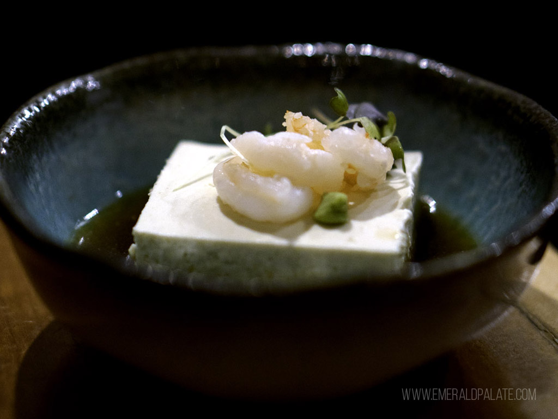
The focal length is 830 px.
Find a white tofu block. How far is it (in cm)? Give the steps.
Location: (268, 246)
Edge pixels: (134, 228), (411, 237)
Apparent size = √((411 − 134)² + (237 − 228)²) = 277 px
True size ≈ 6.4 cm
Depth = focal length × true size / apparent size = 830 × 6.4 / 277 = 19.2 cm
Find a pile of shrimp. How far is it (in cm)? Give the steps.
Location: (298, 167)
Edge pixels: (214, 184), (389, 149)
Apparent size = √((389 − 214)² + (184 − 149)²) = 178 px
True size ≈ 4.1 cm
Depth = focal length × true size / apparent size = 830 × 4.1 / 178 = 19.1 cm
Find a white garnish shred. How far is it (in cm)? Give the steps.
Location: (229, 143)
Edge pixels: (223, 125), (249, 165)
Apparent size = √((249 − 223)² + (165 − 125)²) = 48 px
True size ≈ 1.1 cm
Depth = focal length × true size / apparent size = 830 × 1.1 / 48 = 19.0 cm
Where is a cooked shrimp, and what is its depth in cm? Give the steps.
Location: (292, 159)
Edge pixels: (231, 140), (342, 177)
Apparent size = √((342 − 231)² + (177 − 140)²) = 117 px
True size ≈ 2.7 cm
Depth = focal length × true size / apparent size = 830 × 2.7 / 117 = 19.2 cm
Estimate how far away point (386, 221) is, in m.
0.194
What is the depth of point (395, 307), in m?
0.153
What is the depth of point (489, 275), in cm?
16.1
